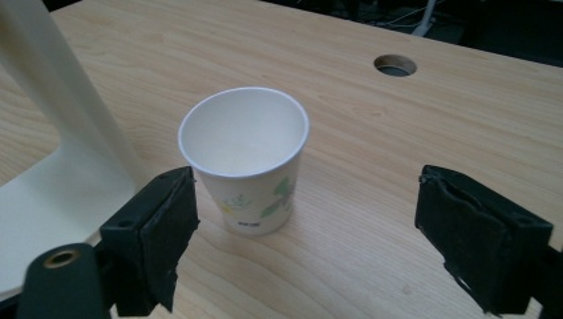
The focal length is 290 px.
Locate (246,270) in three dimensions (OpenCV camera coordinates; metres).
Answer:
(-0.023, 0.073, 0.188)

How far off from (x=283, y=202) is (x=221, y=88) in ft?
0.63

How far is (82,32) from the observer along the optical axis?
0.43m

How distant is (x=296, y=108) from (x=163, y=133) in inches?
6.45

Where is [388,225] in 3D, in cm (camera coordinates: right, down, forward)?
(7.7, 4.7, 20.6)

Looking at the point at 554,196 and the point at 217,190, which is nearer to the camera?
the point at 217,190

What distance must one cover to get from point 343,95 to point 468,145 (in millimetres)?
126

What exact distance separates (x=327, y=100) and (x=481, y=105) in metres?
0.15

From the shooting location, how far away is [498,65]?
13.13 inches

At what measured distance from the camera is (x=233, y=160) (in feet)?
0.65

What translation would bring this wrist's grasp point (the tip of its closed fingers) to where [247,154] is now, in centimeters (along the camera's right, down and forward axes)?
(-3.2, -1.0, 8.9)

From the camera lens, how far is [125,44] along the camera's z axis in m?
0.40

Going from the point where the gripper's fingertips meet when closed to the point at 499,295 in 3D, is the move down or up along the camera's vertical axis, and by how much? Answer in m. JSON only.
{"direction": "down", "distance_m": 0.024}

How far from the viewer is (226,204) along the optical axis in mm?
168

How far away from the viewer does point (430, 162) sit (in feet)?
0.80

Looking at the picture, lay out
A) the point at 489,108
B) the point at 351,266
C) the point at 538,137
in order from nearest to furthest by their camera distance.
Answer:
the point at 351,266 → the point at 538,137 → the point at 489,108

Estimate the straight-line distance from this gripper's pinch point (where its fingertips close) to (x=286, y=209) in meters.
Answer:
0.09

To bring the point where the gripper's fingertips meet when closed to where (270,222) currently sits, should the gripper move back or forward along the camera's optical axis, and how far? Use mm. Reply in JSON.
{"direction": "forward", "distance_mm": 78}

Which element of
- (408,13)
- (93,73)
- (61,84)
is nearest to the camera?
(61,84)

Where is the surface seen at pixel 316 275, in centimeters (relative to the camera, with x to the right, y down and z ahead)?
(2.3, 7.5, 18.5)

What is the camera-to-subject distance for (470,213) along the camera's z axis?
0.235 feet

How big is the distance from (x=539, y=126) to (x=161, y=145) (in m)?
0.35

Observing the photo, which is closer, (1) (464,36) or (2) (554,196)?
(2) (554,196)

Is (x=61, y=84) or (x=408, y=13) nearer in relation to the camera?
(x=61, y=84)

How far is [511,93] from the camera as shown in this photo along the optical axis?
299mm

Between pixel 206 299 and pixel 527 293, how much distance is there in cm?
16.2

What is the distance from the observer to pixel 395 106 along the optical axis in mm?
291
